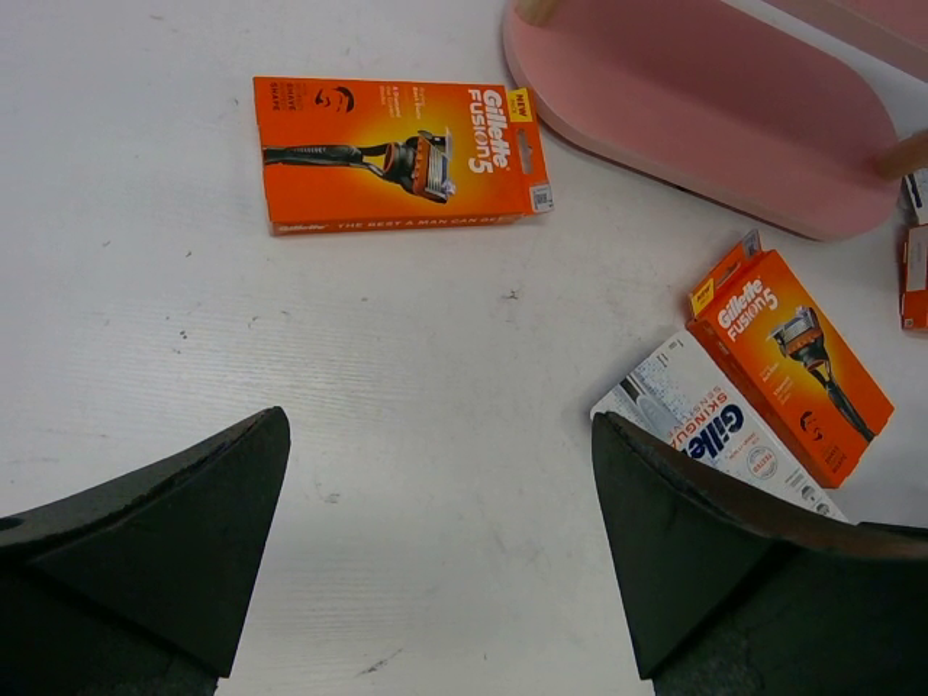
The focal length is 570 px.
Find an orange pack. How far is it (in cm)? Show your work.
Location: (363, 155)
Edges: (263, 156), (540, 142)
Span in pixels = √((540 - 263)² + (156 - 142)²) = 277 px
Physical span ≈ 19.4 cm
Distance = focal length × physical span / span in pixels = 570 × 19.4 / 277 = 39.9 cm
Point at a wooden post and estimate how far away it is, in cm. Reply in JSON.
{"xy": [904, 158], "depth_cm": 49.2}
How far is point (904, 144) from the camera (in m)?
0.491
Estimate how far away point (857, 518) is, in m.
0.478
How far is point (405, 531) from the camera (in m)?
0.367
